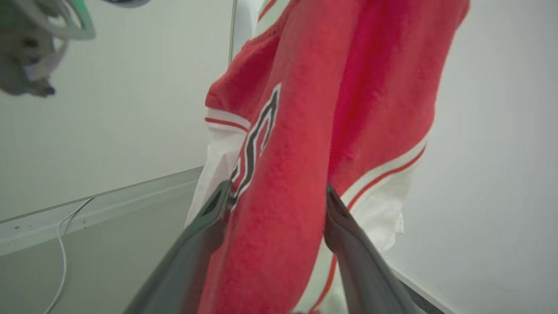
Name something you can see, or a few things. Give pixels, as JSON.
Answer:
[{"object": "red jersey", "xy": [305, 108]}]

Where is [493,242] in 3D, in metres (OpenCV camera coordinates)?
(0.508, 0.163, 0.473)

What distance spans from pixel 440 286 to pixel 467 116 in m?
0.475

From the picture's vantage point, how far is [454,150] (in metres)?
0.491

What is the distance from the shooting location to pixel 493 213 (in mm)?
462

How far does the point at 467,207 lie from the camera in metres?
0.498

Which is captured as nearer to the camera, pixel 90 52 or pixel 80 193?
pixel 90 52

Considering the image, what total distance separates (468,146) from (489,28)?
0.240 m

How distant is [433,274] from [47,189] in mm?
1085

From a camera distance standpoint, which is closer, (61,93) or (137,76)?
(61,93)

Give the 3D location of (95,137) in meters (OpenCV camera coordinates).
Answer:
(-0.492, -0.098, 0.560)

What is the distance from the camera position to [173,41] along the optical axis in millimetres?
596

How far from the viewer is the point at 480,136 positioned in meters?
0.447

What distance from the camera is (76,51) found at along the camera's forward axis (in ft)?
1.548

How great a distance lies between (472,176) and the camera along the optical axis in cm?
47.7

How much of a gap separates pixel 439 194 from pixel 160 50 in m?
0.846

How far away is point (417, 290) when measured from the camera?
2.062 ft
